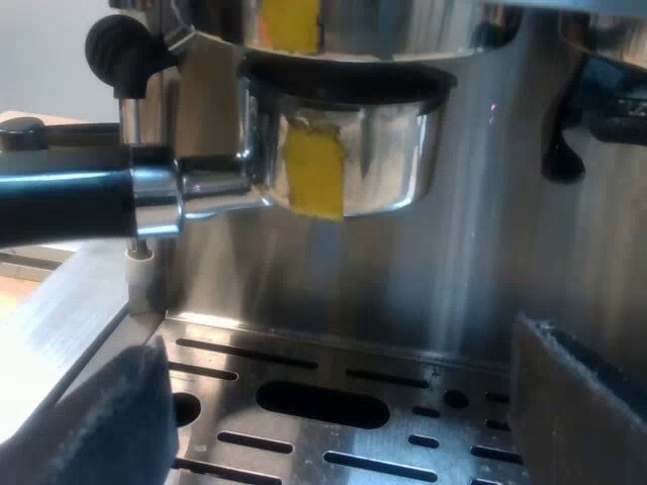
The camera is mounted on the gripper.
Q: For the log: distance between the yellow strip at x=311, y=172 and the black knob at x=119, y=51 in centimeters?
A: Just about 11.4 centimeters.
Q: For the log: distance between point x=397, y=109 and point x=358, y=392 in centimeters?
A: Just about 14.5 centimeters.
Q: For the log: distance between point x=119, y=452 and point x=328, y=85 in centimeters?
A: Just about 10.3 centimeters.
Q: For the log: distance between point x=230, y=320 and point x=282, y=174 in centimeters?
A: Just about 14.3 centimeters.
Q: Estimate the camera's range to the yellow strip at x=311, y=172. (Unit: centimeters)
A: Roughly 16.4 centimeters.
